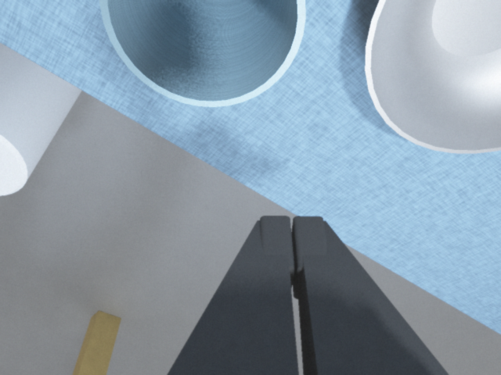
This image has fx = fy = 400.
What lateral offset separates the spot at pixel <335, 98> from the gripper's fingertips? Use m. Right by 0.05m
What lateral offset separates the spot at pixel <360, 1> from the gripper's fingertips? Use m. Right by 0.06m
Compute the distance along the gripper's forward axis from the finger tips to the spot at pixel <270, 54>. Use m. 0.10m
